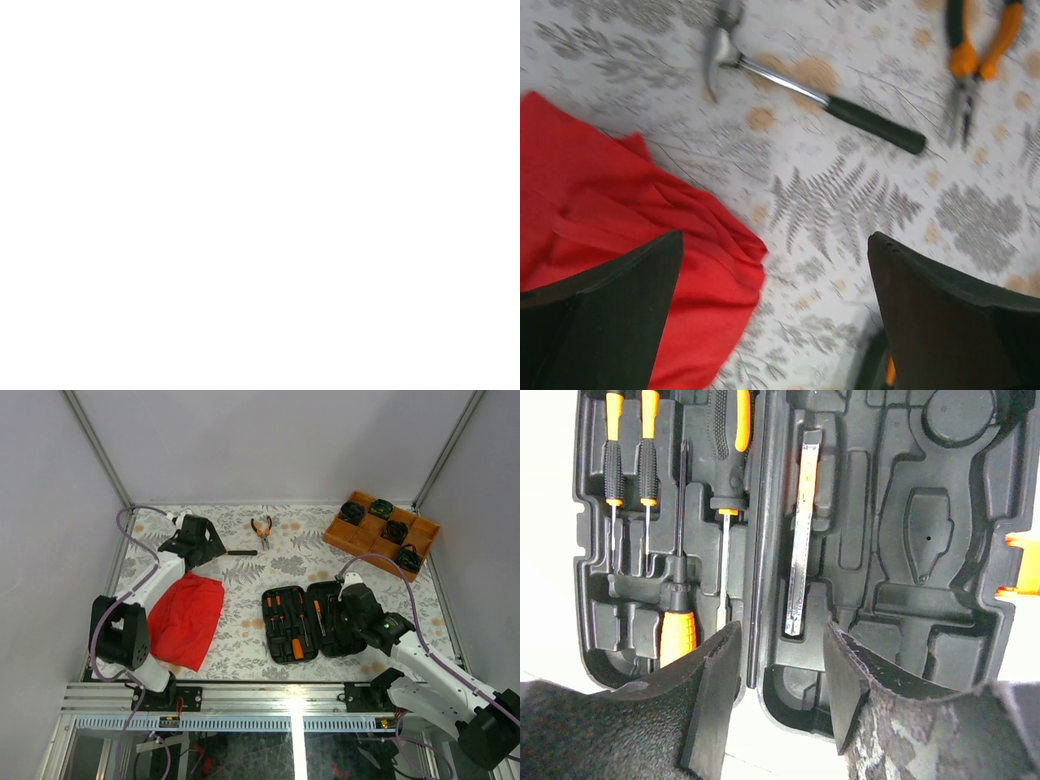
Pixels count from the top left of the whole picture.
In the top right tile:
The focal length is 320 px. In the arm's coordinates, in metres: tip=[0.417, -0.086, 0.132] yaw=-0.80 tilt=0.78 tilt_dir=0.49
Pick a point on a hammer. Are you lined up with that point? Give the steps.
Hammer: pixel (804, 90)
Going straight down, the gripper lands at: (737, 203)
Offset right in the picture ~ 0.055 m
Offset up in the picture ~ 0.093 m
Picture right, in the arm's axes = (cos(yaw), sin(yaw)) = (cos(-0.80), sin(-0.80)) = (0.697, -0.717)
Picture up, in the arm's axes = (-sin(yaw), cos(yaw)) = (0.717, 0.697)
Move = offset right * picture right + offset up * picture up = 0.055 * (0.697, -0.717) + 0.093 * (0.717, 0.697) = (0.105, 0.025) m
Target = tip + move = (0.417, -0.086) + (0.105, 0.025) = (0.522, -0.061) m
Length of the move = sqrt(0.105**2 + 0.025**2) = 0.108 m
Lined up (within 0.02 m)? 0.108 >= 0.02, so no
